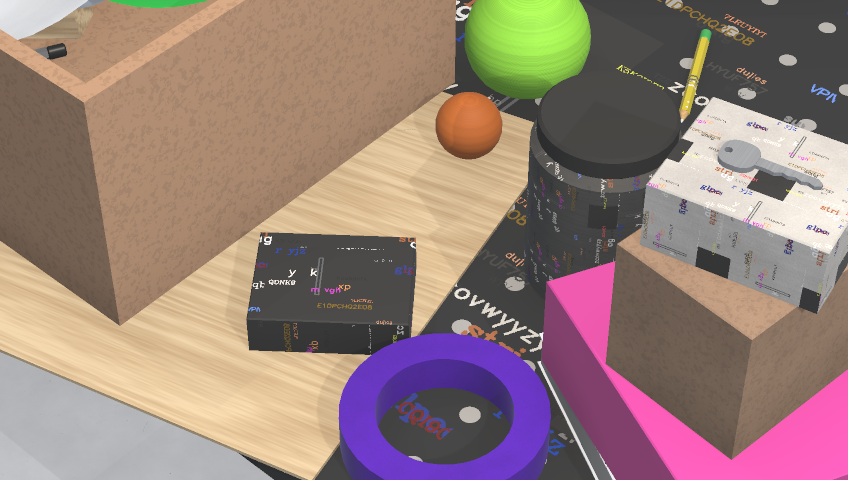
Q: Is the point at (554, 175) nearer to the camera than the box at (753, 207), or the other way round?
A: the box at (753, 207)
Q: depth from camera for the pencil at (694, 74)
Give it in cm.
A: 128.6 cm
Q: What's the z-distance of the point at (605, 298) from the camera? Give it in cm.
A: 102.1 cm
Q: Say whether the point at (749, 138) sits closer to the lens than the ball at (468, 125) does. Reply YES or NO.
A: YES
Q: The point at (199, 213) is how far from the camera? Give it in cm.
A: 113.4 cm
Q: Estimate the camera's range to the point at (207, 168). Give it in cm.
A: 111.9 cm
